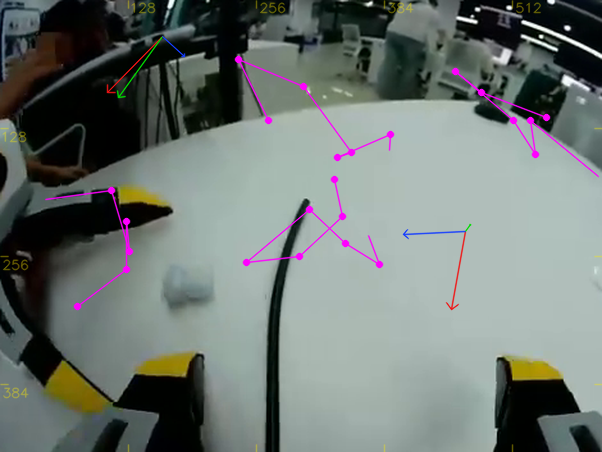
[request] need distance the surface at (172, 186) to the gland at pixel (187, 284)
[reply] 13.4 cm.
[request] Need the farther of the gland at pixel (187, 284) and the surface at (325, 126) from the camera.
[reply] The surface at (325, 126).
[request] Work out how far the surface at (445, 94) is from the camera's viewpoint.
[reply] 277.1 cm.
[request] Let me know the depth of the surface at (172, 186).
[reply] 25.6 cm.
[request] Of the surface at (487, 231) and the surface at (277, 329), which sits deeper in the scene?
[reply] The surface at (487, 231).
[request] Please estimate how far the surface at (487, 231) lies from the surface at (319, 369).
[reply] 19.5 cm.
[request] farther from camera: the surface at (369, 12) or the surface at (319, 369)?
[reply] The surface at (369, 12).
